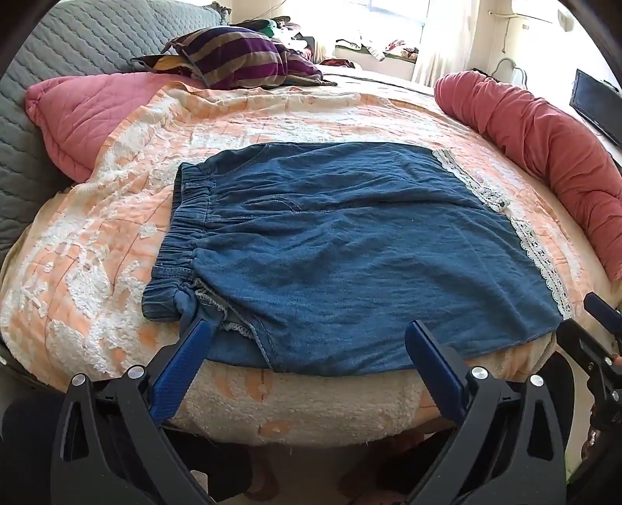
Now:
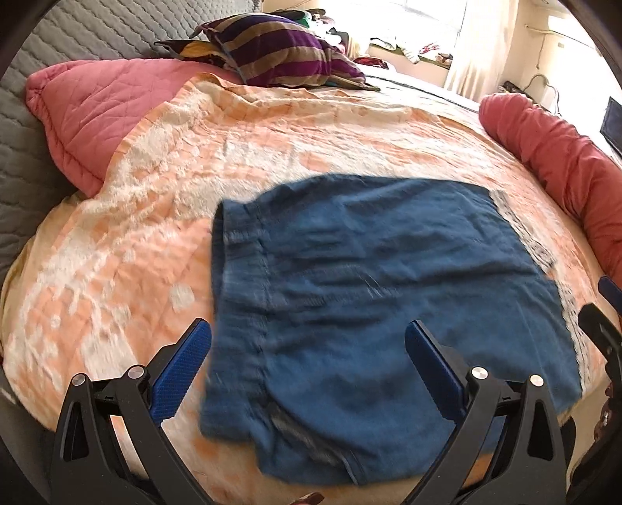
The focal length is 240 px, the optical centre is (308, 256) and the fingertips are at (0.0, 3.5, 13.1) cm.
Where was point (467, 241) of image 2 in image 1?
[393, 178]
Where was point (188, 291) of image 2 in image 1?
[153, 226]
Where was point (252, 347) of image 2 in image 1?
[189, 245]
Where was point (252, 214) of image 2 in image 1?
[203, 171]
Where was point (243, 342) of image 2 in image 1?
[182, 243]
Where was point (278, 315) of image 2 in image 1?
[213, 227]
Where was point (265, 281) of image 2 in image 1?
[207, 209]
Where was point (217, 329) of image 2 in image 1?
[166, 237]
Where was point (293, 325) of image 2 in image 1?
[224, 232]
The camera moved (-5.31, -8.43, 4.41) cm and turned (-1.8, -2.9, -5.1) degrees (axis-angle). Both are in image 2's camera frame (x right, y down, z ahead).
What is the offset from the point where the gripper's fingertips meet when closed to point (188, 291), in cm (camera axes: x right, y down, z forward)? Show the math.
Match in image 1: (153, 226)
Lens distortion: too large to triangulate
Depth by eye ~ 18.5 cm
Right of the camera ~ -10.3 cm
Down from the camera ~ 3.0 cm
From the fingertips = (right, down, depth) - fingertips = (-10.3, 3.0, 18.5) - (0.0, 3.5, 13.1) = (-10.3, -0.5, 5.4) cm
If I closed now, would that point be between the fingertips? no
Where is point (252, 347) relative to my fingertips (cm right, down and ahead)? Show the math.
Match in image 1: (189, 245)
Lens distortion: too large to triangulate
Depth by eye ~ 14.7 cm
Right of the camera ~ -3.7 cm
Down from the camera ~ 6.0 cm
From the fingertips = (right, down, depth) - fingertips = (-3.7, 6.0, 14.7) - (0.0, 3.5, 13.1) = (-3.7, 2.5, 1.6) cm
If I closed now, would that point be between the fingertips? no
